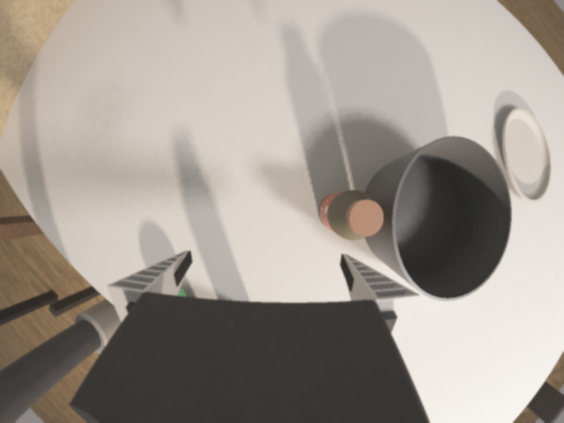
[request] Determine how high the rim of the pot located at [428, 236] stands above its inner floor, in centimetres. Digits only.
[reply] 11.1
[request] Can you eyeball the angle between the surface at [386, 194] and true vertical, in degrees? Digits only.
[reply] 2
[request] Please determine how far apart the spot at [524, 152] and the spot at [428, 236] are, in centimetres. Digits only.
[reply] 30.3
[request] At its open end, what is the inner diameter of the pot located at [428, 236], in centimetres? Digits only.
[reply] 16.8
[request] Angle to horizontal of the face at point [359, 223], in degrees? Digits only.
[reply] 0
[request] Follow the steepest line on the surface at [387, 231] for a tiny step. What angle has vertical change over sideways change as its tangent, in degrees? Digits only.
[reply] 88
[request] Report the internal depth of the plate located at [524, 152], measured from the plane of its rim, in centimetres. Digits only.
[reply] 1.7
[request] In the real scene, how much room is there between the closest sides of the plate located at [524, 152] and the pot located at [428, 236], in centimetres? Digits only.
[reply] 13.6
